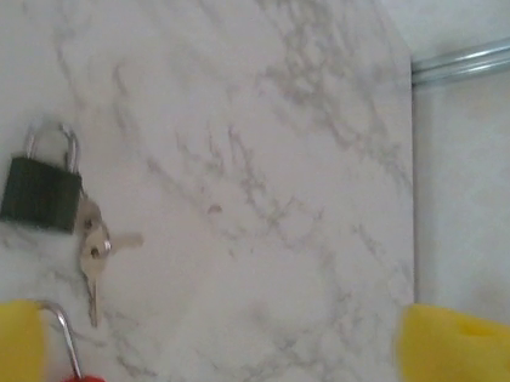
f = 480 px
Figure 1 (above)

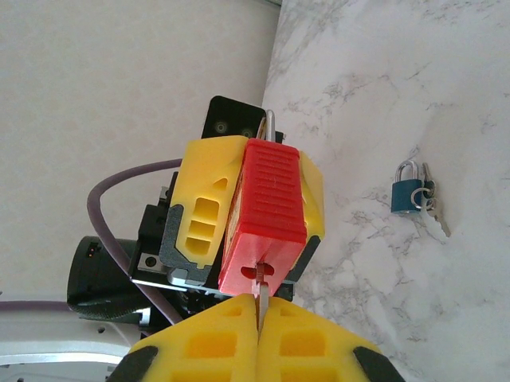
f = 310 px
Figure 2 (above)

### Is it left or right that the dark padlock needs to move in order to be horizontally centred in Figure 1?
Right

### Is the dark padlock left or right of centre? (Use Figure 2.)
Right

